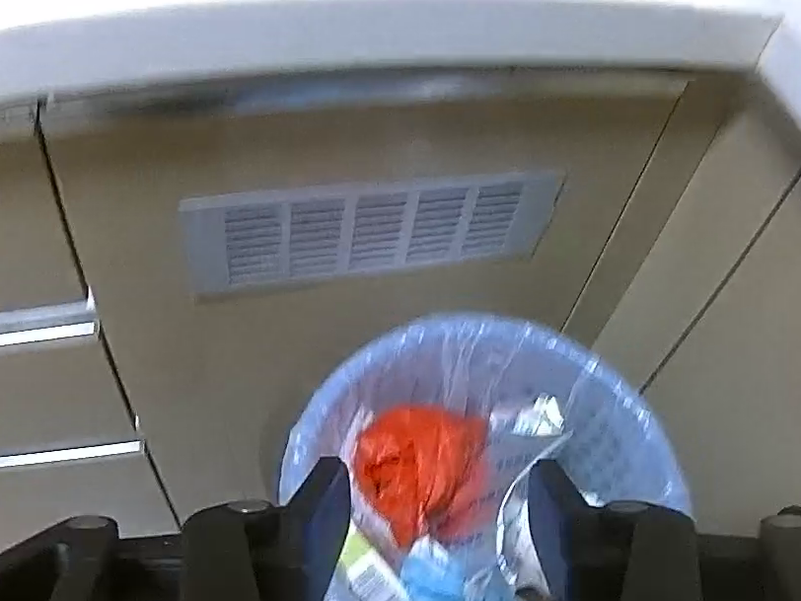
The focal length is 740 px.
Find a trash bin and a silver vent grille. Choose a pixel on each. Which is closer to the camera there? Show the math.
Trash bin: pixel (546, 399), depth ≈ 46.9 cm
Silver vent grille: pixel (305, 234), depth ≈ 42.2 cm
Compare the depths: 42.2 < 46.9
Closer to the camera: silver vent grille
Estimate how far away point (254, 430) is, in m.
0.601
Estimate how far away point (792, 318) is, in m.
0.407
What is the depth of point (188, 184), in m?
0.363
